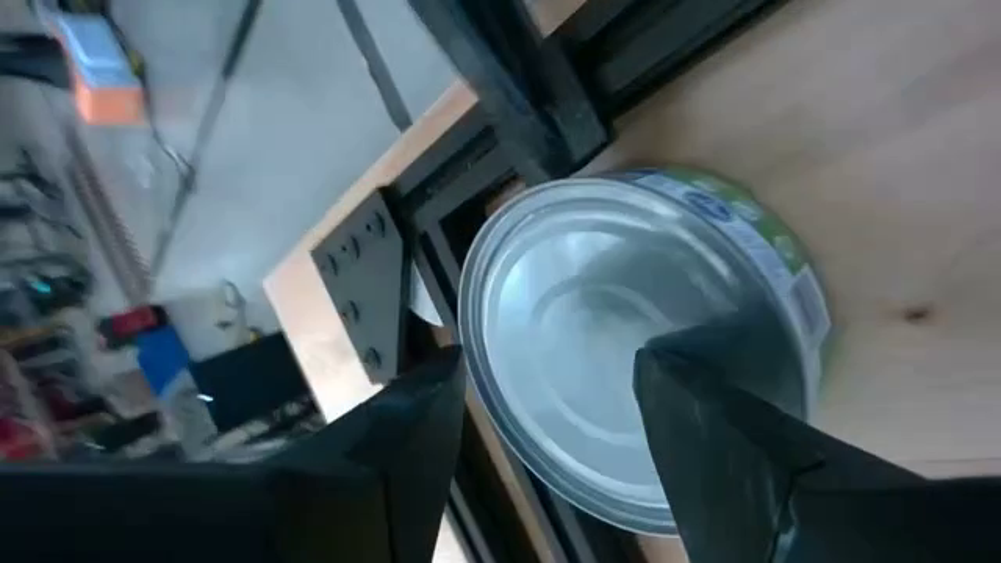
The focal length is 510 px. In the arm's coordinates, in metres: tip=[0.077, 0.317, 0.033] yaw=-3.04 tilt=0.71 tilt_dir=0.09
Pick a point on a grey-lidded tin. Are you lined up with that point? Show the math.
Grey-lidded tin: at (626, 297)
Spot straight below the gripper: (586, 353)
Offset right in the image ≈ 0.009 m
Offset up in the image ≈ 0.016 m
Image right, in the arm's axes = (cos(yaw), sin(yaw)) = (cos(-3.04), sin(-3.04)) = (-0.995, -0.101)
Image up, in the arm's axes = (-sin(yaw), cos(yaw)) = (0.101, -0.995)
Move = offset right × image right + offset up × image up = 0.009 × (-0.995, -0.101) + 0.016 × (0.101, -0.995) = (-0.007, -0.017) m
New position = tip + move = (0.077, 0.317) + (-0.007, -0.017) = (0.070, 0.300) m
Length of the move = √((-0.007)² + (-0.017)²) = 0.018 m
Lined up (within 0.02 m)? 0.018 < 0.02, so yes
